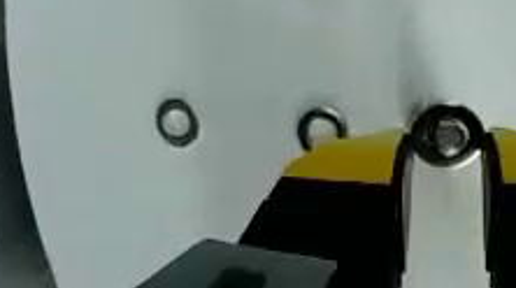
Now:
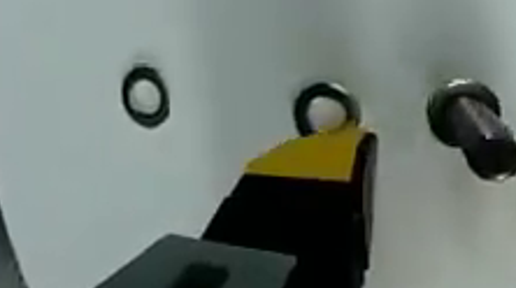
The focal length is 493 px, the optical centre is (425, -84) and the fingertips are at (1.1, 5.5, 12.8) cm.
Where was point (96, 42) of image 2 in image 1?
[128, 77]
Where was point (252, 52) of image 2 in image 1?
[259, 86]
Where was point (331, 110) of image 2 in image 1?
[327, 130]
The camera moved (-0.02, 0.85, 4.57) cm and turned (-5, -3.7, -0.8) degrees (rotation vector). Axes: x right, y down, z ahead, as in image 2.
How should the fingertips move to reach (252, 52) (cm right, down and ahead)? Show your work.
Match in image 1: (259, 86)
Lens distortion: too large to triangulate
Depth: about 13.5 cm
Right of the camera: about -5.1 cm
Down from the camera: about 4.0 cm
From the fingertips = (right, down, depth) - fingertips = (-5.1, 4.0, 13.5) - (1.1, 5.5, 12.8) = (-6.2, -1.5, 0.7) cm
Between the fingers? no
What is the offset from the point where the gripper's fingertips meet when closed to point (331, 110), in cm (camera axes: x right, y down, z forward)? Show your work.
Match in image 1: (327, 130)
Lens distortion: too large to triangulate
Depth: about 13.1 cm
Right of the camera: about -2.7 cm
Down from the camera: about 5.5 cm
From the fingertips = (right, down, depth) - fingertips = (-2.7, 5.5, 13.1) - (1.1, 5.5, 12.8) = (-3.8, 0.0, 0.3) cm
Between the fingers? maybe
